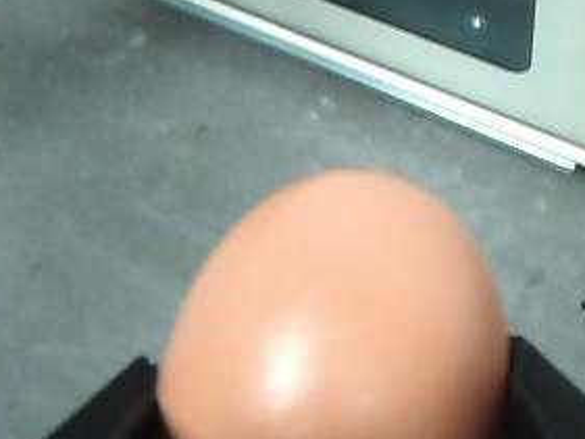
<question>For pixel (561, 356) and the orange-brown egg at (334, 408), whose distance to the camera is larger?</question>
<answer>Pixel (561, 356)</answer>
